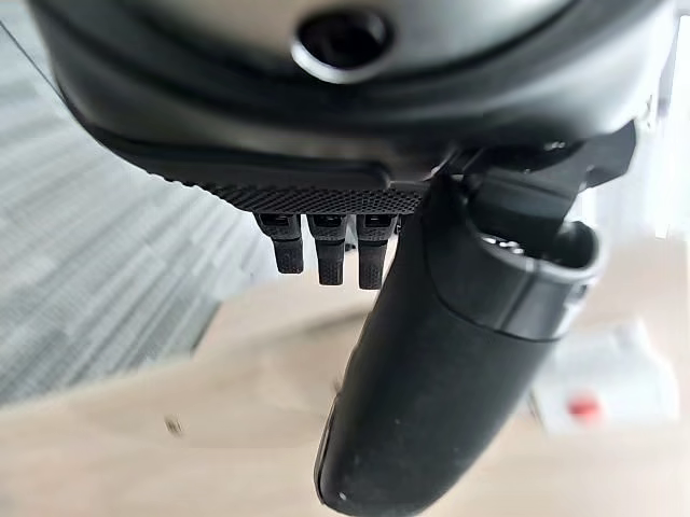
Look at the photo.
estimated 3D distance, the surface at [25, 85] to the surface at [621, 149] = 1132 mm.
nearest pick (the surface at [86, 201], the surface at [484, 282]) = The surface at [484, 282].
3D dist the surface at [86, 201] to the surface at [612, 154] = 1020 mm.
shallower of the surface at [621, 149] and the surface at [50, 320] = The surface at [621, 149].
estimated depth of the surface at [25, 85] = 732 mm.
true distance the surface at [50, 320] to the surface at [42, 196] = 274 mm.
